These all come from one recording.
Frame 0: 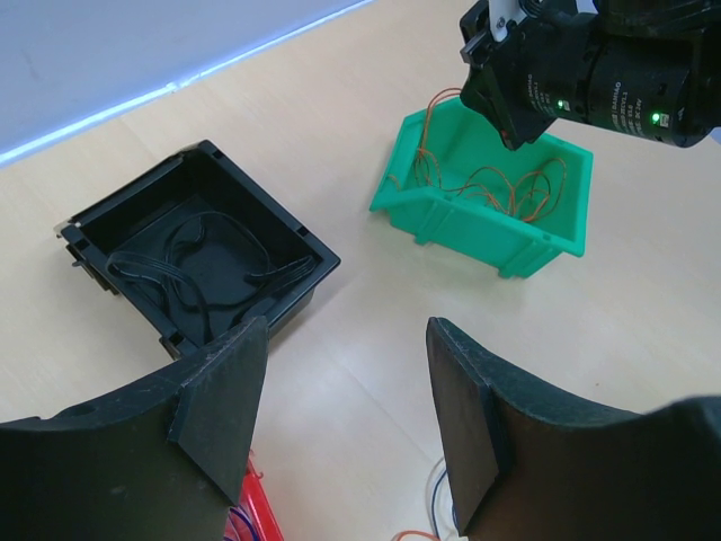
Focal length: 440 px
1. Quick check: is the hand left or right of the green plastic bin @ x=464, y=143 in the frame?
left
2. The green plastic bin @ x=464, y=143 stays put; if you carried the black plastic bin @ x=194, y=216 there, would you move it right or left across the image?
right
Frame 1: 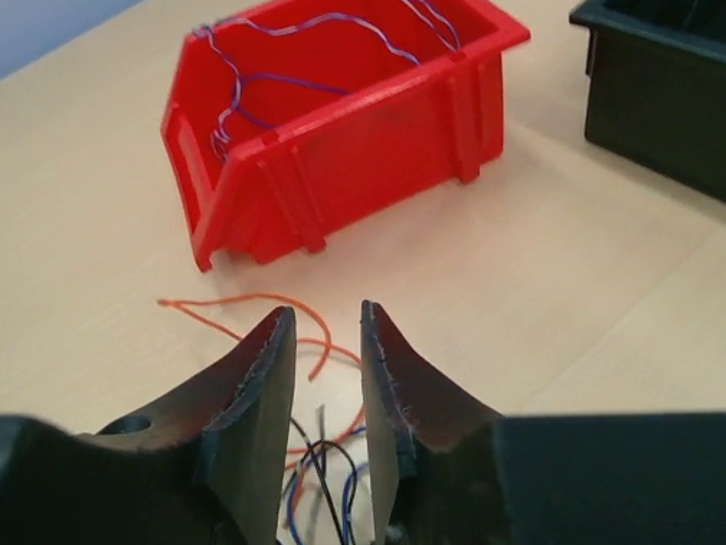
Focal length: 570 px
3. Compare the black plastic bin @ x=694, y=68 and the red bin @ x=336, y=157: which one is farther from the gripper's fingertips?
the black plastic bin
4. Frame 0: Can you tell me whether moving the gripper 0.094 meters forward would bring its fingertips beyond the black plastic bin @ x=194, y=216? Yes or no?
no
